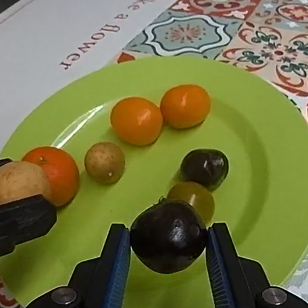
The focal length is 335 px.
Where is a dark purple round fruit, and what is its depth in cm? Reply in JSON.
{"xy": [170, 237], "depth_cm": 11.3}
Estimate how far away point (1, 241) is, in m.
0.105
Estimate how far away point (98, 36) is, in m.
0.362
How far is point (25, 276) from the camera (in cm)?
16.5
